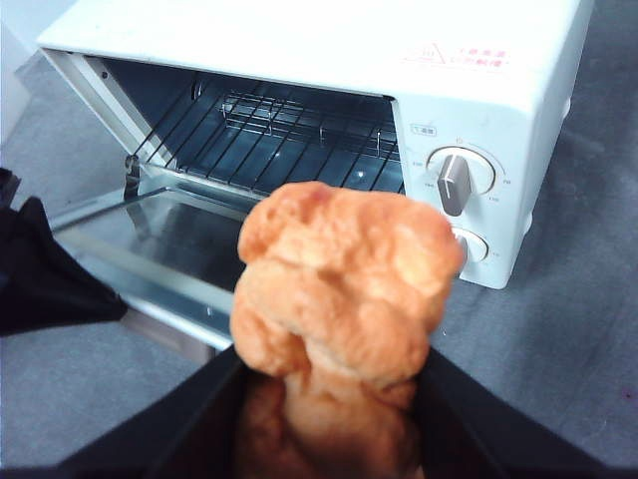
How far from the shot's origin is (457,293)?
0.37 metres

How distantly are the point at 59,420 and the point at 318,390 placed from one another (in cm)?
40.3

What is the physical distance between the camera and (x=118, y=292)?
284 millimetres

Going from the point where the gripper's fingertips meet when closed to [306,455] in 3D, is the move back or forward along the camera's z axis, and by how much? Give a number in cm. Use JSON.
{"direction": "back", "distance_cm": 3.4}

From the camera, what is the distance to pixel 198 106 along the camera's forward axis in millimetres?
468

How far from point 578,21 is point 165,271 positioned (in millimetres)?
298

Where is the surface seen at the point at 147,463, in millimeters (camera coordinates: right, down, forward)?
(-27, 34, 67)

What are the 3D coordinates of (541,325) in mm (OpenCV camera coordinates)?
(163, 67, 343)

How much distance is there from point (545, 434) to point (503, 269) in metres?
0.25

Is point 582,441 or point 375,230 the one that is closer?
point 375,230

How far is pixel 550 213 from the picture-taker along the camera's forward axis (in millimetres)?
393

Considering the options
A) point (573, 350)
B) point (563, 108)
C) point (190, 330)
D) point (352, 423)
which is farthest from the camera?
point (563, 108)

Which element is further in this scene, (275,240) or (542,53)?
(542,53)

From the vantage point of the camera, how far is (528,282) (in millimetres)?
364

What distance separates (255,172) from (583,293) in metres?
0.31

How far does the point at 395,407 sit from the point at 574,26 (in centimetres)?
23.6

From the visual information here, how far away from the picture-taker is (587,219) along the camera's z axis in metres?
0.38

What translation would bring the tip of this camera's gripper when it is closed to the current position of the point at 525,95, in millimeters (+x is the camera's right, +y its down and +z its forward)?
(86, -92, 74)

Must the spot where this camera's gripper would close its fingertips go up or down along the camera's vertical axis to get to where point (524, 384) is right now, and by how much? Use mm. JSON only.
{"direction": "down", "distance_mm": 75}

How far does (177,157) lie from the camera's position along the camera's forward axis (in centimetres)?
45.9

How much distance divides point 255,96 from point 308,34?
23.6 cm

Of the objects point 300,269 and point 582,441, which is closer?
point 300,269

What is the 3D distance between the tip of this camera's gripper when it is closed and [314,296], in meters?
0.04

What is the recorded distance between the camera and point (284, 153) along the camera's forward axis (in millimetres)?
472

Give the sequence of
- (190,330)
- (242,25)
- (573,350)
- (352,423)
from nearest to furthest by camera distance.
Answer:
(352,423) < (190,330) < (242,25) < (573,350)

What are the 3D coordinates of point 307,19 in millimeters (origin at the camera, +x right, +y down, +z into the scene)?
(-12, -131, 270)

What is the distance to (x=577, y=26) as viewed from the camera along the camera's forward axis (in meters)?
0.26
